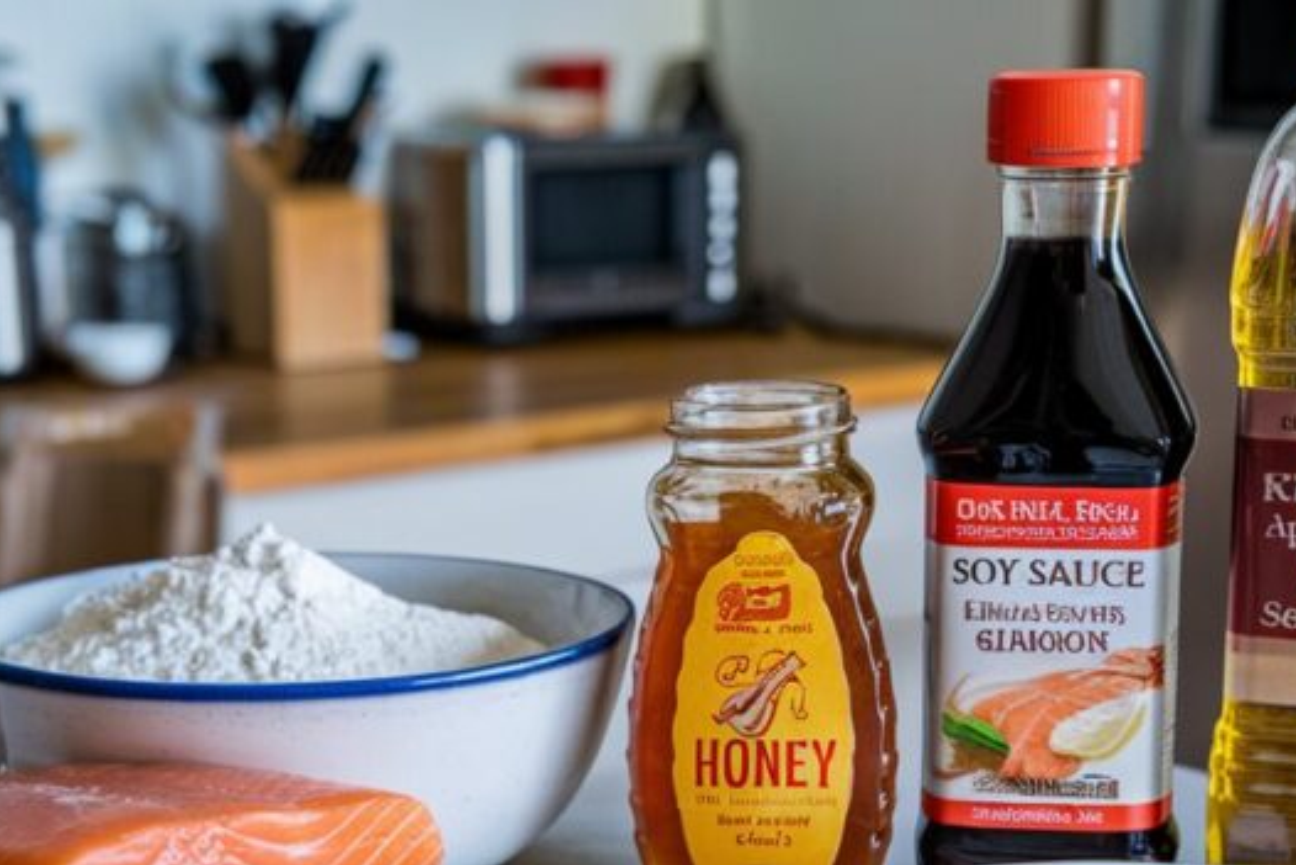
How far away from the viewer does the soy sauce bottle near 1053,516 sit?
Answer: 86.0 cm
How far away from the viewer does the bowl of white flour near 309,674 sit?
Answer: 87.8 cm
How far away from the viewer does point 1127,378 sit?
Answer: 85.7 cm
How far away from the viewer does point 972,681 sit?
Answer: 87.4 cm
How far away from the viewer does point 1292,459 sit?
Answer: 86.1 cm
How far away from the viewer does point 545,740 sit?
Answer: 90.0 cm
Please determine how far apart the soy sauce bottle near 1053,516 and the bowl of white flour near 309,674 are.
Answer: 18.2 cm
